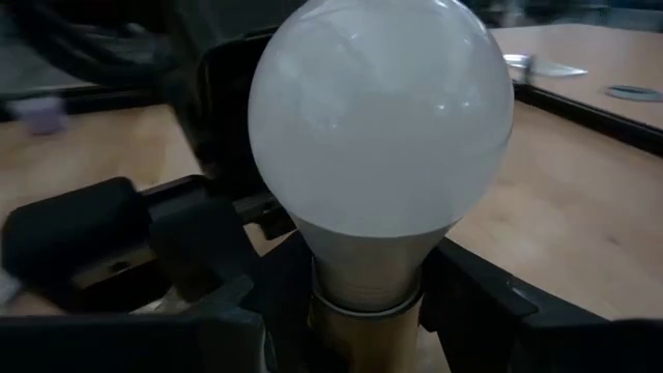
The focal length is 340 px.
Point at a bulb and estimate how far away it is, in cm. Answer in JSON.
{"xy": [380, 102], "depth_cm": 6.3}
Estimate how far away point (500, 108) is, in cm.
6.8
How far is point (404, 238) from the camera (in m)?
0.069
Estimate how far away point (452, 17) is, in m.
0.066
